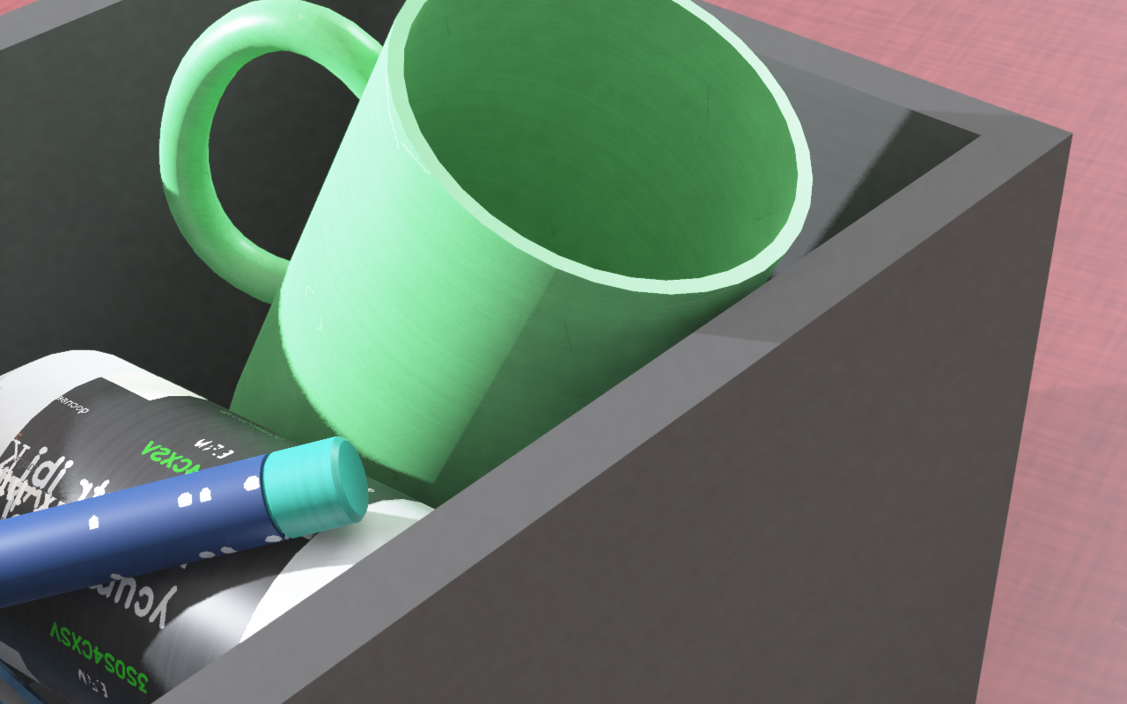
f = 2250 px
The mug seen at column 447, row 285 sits 39.5cm from the camera.
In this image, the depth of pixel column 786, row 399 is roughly 39.5cm.
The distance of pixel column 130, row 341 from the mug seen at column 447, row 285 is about 16.4cm.
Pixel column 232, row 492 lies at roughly 37.5cm from the camera.
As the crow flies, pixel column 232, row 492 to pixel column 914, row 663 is 18.5cm.
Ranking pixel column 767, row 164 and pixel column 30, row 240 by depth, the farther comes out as pixel column 30, row 240.
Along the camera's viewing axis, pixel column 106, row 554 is 38.0cm out.
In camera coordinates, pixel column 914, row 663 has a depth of 49.5cm.
